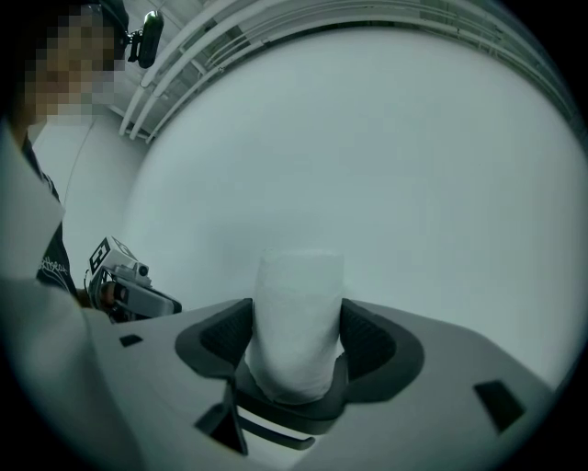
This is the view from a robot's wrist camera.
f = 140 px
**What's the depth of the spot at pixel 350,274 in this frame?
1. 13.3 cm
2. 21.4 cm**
1

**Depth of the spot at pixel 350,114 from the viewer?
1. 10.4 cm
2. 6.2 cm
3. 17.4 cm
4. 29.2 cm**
3

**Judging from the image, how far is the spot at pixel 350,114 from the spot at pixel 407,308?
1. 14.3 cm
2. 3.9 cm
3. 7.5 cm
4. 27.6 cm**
4

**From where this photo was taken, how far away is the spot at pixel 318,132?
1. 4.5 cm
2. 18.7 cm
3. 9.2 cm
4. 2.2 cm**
2

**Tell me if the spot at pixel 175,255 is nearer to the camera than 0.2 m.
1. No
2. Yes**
1

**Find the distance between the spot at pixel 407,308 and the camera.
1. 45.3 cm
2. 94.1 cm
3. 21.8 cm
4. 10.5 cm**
4

